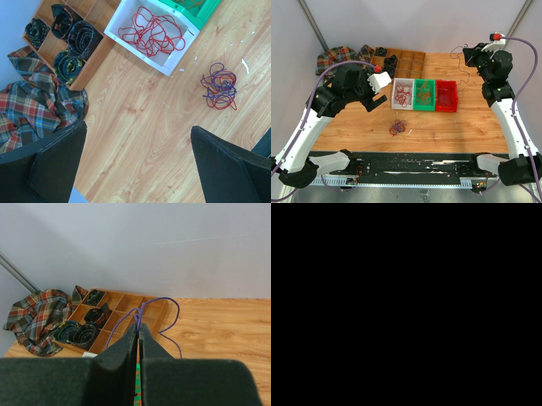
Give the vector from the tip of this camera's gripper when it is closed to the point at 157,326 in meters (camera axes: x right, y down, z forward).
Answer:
(0.070, 0.053, 0.450)

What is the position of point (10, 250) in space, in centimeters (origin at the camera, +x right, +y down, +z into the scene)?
(-50.5, -22.1, 76.4)

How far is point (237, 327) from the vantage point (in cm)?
51.8

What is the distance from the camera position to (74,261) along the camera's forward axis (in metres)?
0.69

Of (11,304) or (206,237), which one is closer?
(206,237)

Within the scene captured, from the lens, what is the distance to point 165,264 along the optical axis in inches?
22.46

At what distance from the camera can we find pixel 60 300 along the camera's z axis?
82.5 centimetres

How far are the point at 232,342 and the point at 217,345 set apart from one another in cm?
4.0

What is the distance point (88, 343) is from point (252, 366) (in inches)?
18.42

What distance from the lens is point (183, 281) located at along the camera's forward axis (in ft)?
1.96

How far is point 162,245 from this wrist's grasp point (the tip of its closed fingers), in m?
0.42

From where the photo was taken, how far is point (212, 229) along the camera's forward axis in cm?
43.7

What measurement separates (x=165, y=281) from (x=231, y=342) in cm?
28.2

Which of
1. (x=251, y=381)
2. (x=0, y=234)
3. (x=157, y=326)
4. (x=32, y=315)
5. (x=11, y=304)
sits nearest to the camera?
(x=251, y=381)

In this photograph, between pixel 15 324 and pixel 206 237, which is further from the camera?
pixel 15 324

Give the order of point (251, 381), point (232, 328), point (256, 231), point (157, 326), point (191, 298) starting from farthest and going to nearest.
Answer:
point (191, 298)
point (157, 326)
point (232, 328)
point (256, 231)
point (251, 381)

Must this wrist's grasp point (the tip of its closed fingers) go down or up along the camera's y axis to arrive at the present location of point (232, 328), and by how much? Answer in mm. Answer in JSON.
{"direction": "down", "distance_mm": 54}

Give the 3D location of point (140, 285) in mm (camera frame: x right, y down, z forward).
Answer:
(18, -69, 688)

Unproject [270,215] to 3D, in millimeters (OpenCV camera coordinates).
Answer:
(293, -194, 371)

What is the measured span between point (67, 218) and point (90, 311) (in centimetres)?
31.0

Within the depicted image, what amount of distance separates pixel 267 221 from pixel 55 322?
0.77m

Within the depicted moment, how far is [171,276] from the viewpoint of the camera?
601 millimetres

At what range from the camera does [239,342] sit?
0.49m

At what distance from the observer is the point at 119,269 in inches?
25.65

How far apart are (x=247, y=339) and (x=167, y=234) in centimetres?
36.7

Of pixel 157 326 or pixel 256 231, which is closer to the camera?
pixel 256 231

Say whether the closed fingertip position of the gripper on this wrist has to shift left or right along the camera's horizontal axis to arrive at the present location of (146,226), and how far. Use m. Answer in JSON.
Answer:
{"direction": "right", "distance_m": 0.028}
